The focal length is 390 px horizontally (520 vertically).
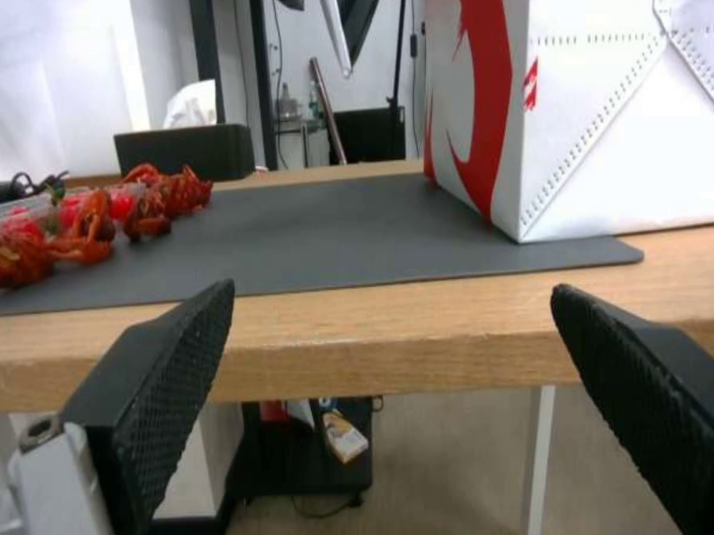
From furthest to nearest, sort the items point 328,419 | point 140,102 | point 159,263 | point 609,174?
point 328,419 > point 140,102 > point 159,263 > point 609,174

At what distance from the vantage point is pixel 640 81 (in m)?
0.248

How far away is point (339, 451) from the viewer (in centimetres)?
122.9

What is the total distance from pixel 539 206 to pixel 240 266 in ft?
0.701

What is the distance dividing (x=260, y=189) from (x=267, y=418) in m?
0.974

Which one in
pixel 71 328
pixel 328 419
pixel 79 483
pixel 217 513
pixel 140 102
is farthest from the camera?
pixel 328 419

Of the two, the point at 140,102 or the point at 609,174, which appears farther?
the point at 140,102

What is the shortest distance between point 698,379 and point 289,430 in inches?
54.37

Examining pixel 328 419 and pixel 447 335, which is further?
pixel 328 419

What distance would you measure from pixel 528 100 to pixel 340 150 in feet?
8.227

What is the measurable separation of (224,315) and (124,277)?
21.6cm

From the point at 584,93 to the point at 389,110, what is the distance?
8.233ft

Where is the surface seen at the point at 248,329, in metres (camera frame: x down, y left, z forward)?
(0.024, 0.056, 0.198)

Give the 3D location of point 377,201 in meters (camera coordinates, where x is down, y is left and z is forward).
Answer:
(-0.056, -0.023, 0.436)

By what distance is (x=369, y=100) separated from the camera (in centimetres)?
275.6

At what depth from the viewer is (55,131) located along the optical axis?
82.6 centimetres

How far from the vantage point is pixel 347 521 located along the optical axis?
3.605 ft

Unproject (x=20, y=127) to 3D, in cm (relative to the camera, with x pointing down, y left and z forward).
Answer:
(-22.8, 72.9, 82.8)

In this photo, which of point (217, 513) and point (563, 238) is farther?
point (217, 513)

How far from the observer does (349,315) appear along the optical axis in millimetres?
201

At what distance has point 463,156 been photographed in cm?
35.6

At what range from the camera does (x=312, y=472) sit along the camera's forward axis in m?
1.191

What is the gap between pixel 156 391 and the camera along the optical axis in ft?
0.260
